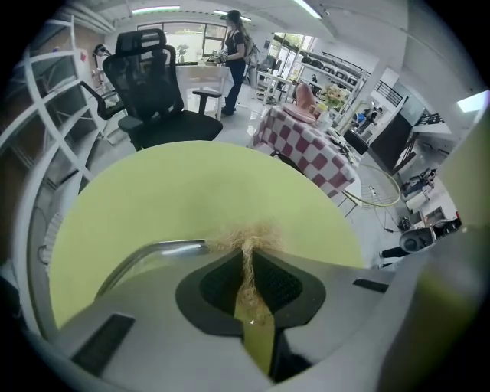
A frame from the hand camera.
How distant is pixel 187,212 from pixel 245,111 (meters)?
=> approximately 2.644 meters
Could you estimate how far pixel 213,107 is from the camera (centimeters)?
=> approximately 192.2 centimeters
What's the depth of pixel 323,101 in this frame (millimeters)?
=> approximately 522 millimeters
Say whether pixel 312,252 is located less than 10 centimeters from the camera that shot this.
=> nope
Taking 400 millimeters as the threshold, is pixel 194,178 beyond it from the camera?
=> nope
